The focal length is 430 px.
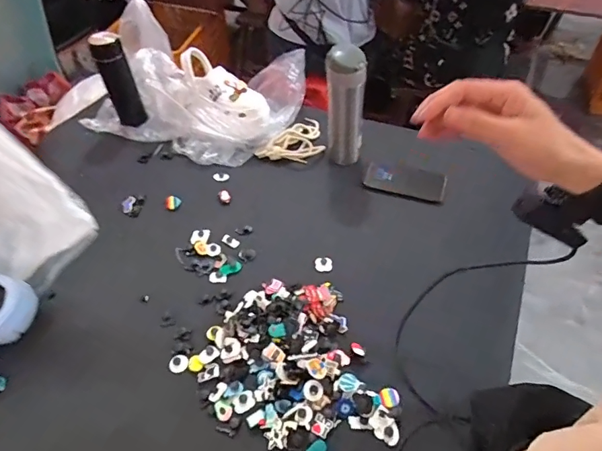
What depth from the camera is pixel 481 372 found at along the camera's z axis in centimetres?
56.7

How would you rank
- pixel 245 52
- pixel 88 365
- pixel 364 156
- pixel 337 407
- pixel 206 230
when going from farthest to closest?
pixel 245 52 > pixel 364 156 > pixel 206 230 > pixel 88 365 > pixel 337 407

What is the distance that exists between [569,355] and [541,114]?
1385mm

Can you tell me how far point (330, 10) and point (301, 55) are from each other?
49.5 cm

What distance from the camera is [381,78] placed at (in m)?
1.647

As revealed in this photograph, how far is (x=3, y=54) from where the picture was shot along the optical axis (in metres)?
1.212

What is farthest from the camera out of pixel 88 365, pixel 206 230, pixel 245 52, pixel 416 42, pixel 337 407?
pixel 245 52

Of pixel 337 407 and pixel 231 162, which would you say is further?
pixel 231 162

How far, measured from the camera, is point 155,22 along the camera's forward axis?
111.2 centimetres

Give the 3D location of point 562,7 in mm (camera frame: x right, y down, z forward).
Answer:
(992, -830, 1598)

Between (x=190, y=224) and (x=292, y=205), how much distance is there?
0.184 m

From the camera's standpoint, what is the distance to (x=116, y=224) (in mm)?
767

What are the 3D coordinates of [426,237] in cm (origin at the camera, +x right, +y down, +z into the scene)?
(22.4, 2.1, 77.0)

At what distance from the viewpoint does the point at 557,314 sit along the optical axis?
1558 millimetres

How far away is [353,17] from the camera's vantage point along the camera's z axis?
135.2 cm

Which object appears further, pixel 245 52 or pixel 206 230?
pixel 245 52

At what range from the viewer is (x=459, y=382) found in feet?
1.868

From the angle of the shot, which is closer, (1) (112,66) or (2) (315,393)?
(2) (315,393)

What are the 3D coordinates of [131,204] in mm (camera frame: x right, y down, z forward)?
(-314, -39, 796)

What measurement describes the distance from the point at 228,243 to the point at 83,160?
35.9cm

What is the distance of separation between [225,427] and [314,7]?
47.77 inches

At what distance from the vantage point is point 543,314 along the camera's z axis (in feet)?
5.137

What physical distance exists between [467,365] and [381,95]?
1.376 meters
